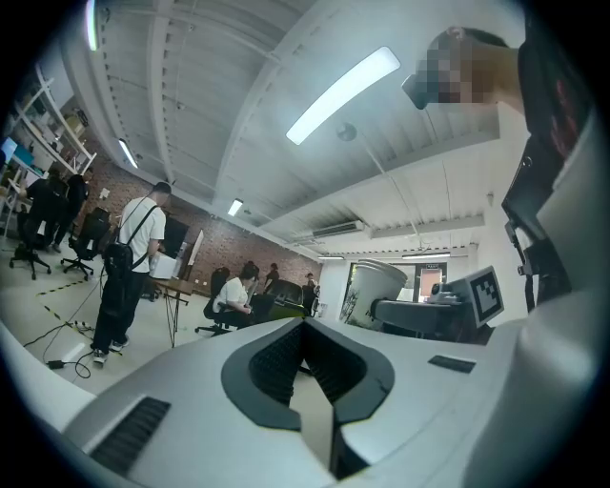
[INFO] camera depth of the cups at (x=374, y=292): 0.16 metres.
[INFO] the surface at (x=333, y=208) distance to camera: 3.10 metres.
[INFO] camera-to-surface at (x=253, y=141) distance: 1.85 metres.
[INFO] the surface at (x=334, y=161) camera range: 1.91 metres.
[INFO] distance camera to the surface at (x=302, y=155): 1.96 metres.
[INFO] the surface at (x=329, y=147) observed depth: 1.71 metres.
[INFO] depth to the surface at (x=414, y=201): 2.14 metres.
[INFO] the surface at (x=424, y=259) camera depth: 3.85 metres.
